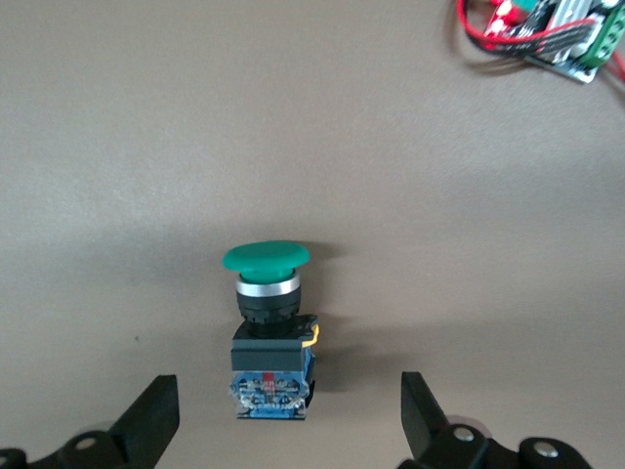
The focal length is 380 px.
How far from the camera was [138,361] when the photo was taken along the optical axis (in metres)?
0.205

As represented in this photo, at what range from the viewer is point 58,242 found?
20.0 centimetres

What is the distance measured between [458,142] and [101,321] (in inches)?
8.08

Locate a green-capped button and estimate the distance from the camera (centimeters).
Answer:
[268,322], 16.8 centimeters

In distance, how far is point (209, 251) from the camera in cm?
19.3

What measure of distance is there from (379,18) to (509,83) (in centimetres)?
6.5

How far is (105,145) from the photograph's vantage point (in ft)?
0.625

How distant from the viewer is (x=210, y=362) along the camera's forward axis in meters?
0.201

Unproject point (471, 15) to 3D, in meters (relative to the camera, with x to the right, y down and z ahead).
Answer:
(0.067, -0.097, 0.162)

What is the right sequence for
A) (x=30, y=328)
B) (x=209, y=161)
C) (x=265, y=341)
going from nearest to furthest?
(x=265, y=341) → (x=209, y=161) → (x=30, y=328)

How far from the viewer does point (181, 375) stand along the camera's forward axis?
0.668 feet

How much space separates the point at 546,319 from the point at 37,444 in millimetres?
286

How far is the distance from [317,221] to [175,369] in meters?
0.112

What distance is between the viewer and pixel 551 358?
0.182 m

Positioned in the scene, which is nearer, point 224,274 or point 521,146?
point 521,146

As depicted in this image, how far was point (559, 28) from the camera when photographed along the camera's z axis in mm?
153

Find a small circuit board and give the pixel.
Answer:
(561, 39)

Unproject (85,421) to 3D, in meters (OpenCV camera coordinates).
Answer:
(-0.131, 0.104, 0.213)

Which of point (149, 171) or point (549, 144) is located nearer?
point (549, 144)
